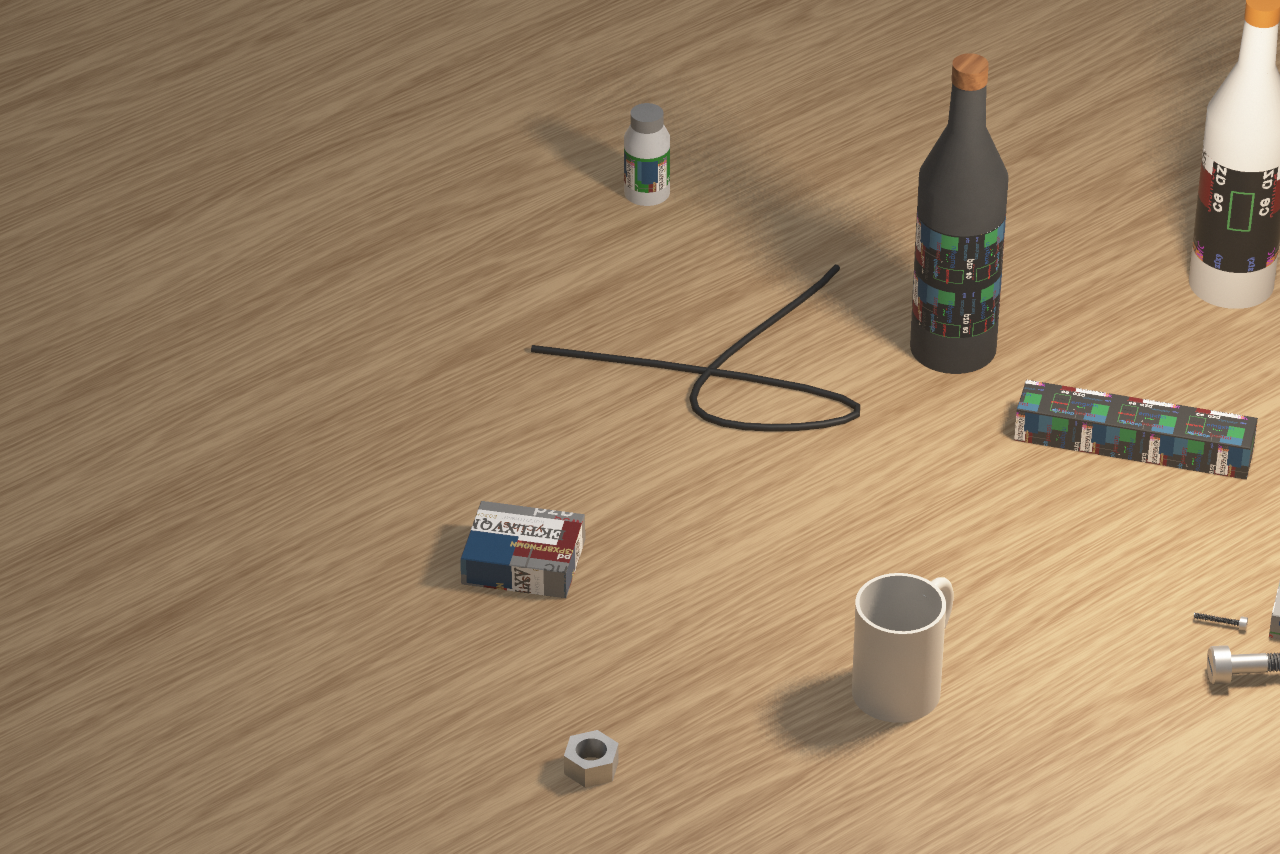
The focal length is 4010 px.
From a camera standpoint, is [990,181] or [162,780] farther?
[990,181]

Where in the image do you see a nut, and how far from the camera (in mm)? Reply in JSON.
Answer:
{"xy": [591, 768], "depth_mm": 3095}

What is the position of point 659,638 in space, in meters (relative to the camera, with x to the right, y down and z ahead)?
(0.016, 0.171, 3.237)

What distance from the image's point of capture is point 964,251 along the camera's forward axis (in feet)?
11.19

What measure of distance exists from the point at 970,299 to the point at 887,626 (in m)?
0.38

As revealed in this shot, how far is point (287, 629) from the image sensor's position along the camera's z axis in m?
3.25

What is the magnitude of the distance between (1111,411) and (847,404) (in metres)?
0.23

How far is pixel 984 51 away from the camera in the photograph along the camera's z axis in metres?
3.88

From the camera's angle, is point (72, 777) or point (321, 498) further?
point (321, 498)

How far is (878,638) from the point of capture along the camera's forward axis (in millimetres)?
3110

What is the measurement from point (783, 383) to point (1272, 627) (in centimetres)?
50.0

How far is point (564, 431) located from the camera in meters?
3.44

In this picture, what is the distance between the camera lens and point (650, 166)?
3658 millimetres

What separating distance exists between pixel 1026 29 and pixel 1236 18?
0.680 ft

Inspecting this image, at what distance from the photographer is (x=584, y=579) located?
3.29m

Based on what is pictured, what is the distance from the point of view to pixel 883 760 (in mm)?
3128

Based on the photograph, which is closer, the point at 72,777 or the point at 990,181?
the point at 72,777

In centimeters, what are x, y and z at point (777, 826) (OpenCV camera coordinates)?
(10.5, 30.6, 307.3)
